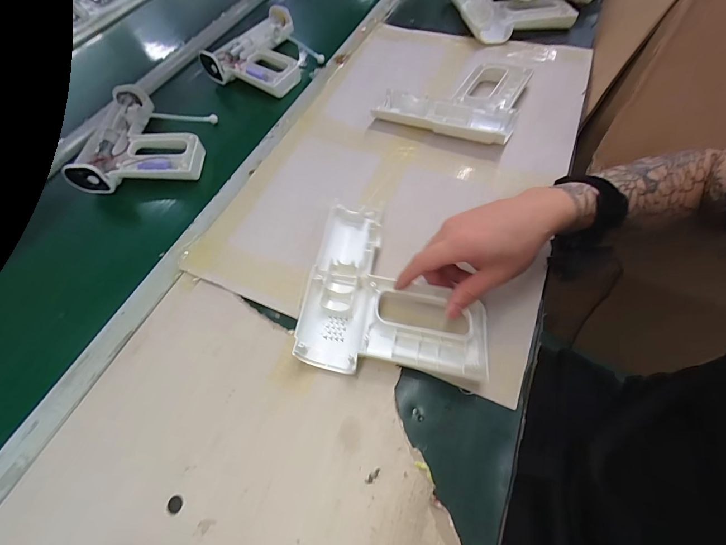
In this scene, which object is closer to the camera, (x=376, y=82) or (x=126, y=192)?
(x=126, y=192)

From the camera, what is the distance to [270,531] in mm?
270

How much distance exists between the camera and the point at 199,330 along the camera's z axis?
0.37m

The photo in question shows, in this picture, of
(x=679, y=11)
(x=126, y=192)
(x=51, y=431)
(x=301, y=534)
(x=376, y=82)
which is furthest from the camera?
(x=376, y=82)

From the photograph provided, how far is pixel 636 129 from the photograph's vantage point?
1.340ft

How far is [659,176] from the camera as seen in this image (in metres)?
0.32

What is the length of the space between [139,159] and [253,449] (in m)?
0.46

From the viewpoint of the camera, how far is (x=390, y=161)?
1.626ft

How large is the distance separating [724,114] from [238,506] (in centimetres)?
65.4

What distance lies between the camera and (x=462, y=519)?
264 mm

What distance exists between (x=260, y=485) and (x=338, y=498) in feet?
0.23

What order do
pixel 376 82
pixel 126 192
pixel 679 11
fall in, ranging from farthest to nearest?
1. pixel 376 82
2. pixel 126 192
3. pixel 679 11

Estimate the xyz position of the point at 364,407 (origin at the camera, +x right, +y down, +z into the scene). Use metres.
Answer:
(0.001, 0.129, 0.314)

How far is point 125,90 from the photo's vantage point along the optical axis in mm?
587

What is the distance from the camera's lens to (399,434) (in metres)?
0.30

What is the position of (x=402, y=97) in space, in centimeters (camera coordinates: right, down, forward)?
(6.4, -28.3, 53.3)

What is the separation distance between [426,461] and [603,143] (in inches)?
17.63

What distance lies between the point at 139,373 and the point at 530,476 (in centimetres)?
43.0

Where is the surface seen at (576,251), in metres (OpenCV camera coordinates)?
(0.223, -0.022, 0.343)

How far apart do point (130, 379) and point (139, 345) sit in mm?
36

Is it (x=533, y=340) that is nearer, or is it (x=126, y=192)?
(x=533, y=340)

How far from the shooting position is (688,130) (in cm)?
39.7

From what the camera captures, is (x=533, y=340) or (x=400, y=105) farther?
(x=400, y=105)
